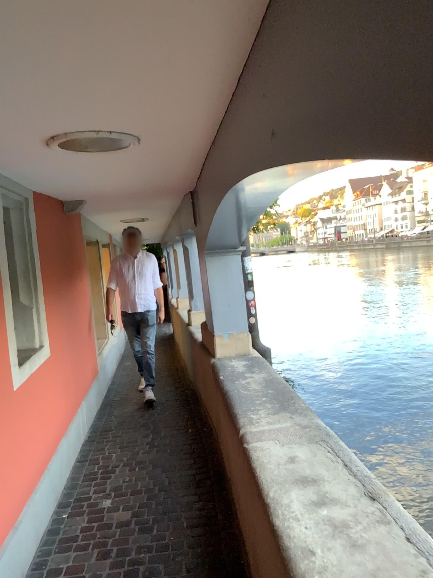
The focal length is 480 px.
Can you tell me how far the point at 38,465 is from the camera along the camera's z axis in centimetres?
286

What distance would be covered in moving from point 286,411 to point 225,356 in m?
1.34

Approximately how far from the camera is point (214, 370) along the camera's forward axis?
3447 mm

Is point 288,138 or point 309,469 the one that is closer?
point 288,138

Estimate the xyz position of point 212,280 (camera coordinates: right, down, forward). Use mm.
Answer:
(-28, -22, 3881)

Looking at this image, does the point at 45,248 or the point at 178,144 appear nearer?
the point at 178,144

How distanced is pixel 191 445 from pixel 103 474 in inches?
29.3

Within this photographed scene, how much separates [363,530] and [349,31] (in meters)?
1.33

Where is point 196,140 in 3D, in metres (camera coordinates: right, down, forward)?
(-0.08, -0.62, 2.08)

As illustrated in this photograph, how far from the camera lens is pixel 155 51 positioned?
1163 millimetres

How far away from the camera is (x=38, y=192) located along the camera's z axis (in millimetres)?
3281

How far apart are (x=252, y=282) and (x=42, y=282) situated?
5.65 ft

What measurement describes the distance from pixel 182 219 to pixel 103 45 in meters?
3.30

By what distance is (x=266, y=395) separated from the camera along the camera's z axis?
2.79 meters

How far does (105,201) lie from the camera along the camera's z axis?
4152 millimetres

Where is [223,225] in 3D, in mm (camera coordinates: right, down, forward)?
(48, -351, 2969)

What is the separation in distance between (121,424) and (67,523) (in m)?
1.63

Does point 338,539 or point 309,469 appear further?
point 309,469

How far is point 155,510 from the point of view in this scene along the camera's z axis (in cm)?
288

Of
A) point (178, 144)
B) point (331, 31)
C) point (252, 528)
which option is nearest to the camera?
point (331, 31)

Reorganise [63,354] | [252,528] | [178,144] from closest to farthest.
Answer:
1. [252,528]
2. [178,144]
3. [63,354]

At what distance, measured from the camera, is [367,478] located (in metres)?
1.70

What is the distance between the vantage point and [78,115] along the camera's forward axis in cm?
165
